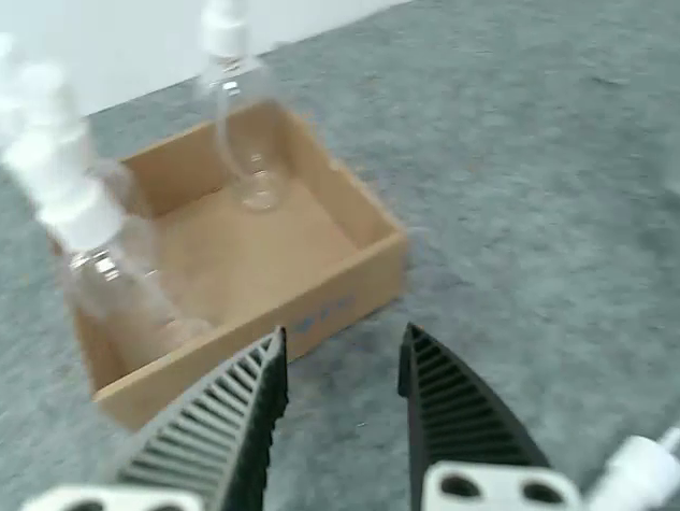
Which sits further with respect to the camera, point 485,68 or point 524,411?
point 485,68

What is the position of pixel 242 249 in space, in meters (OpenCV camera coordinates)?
(-0.062, -0.004, 0.307)

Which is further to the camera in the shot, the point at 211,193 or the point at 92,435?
the point at 211,193

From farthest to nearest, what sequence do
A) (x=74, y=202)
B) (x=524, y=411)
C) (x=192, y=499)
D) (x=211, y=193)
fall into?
(x=211, y=193) > (x=524, y=411) > (x=74, y=202) > (x=192, y=499)

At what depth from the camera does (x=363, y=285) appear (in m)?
0.241

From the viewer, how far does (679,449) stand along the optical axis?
0.214 metres

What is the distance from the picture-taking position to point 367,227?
267 mm

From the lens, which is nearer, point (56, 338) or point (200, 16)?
point (56, 338)

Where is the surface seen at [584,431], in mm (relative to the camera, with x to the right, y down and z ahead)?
(111, 80, 221)

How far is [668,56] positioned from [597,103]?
0.092 m

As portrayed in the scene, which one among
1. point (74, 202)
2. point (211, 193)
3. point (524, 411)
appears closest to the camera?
point (74, 202)

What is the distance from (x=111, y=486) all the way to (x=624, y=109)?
37.7cm

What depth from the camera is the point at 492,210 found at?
0.981ft

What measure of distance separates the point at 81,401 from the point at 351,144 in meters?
0.232

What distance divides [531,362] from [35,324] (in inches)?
10.23

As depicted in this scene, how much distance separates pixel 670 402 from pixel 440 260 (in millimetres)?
128

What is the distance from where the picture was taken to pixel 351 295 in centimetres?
24.0

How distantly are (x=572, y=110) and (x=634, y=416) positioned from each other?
213mm

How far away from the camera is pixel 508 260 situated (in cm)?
27.6

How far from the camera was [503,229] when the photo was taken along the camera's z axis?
289 mm

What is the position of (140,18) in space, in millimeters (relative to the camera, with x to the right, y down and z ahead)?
(-168, -199, 414)

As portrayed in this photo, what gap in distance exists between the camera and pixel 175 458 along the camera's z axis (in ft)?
0.270

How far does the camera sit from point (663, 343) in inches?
9.46
